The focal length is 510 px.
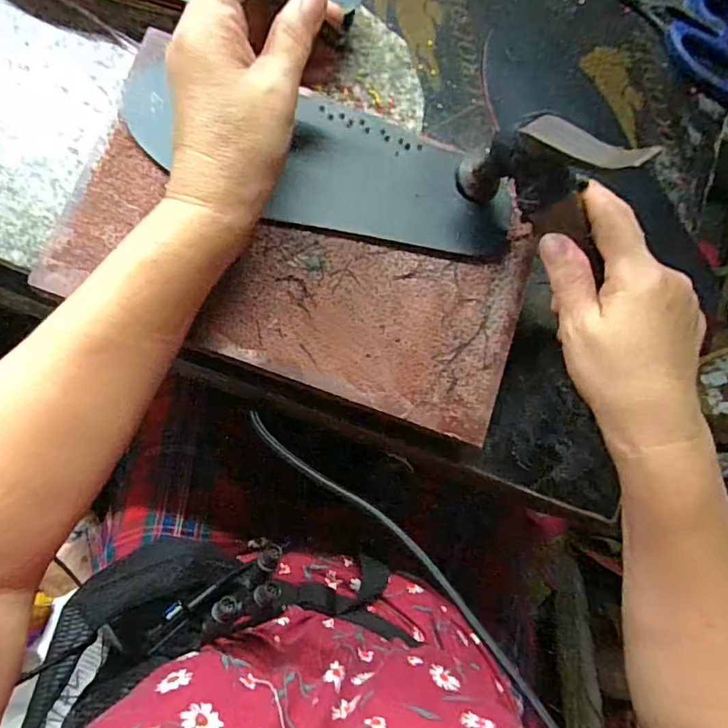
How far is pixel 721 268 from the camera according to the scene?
1.16 m

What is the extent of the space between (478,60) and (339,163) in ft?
0.56

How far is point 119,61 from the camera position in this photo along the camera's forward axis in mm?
340

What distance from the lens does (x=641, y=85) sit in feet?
1.46

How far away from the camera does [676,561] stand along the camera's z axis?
282mm

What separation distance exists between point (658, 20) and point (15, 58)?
476 millimetres

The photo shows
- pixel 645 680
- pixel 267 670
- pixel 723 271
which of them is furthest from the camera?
pixel 723 271

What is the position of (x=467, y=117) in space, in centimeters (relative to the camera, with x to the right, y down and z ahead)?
(7.3, -18.0, 40.7)

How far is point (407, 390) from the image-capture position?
312 millimetres

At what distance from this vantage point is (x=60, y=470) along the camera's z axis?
22.6 cm

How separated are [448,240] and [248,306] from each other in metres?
0.13

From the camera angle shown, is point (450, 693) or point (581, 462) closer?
point (450, 693)

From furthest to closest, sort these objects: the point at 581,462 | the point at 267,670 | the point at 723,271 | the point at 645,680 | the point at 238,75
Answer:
the point at 723,271 → the point at 581,462 → the point at 645,680 → the point at 267,670 → the point at 238,75

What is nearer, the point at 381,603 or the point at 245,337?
the point at 245,337

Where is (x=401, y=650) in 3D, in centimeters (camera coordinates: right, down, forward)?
(2.2, 18.4, 31.6)

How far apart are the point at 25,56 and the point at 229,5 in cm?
18.8

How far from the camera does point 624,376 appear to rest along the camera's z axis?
275 millimetres

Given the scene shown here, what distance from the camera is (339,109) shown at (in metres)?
0.34

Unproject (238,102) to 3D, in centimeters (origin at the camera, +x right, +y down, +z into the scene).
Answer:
(-5.8, -11.6, 23.5)

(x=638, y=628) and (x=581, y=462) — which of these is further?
(x=581, y=462)

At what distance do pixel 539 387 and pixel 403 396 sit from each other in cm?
11.0

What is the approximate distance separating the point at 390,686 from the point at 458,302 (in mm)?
225

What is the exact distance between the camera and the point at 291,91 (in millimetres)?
248
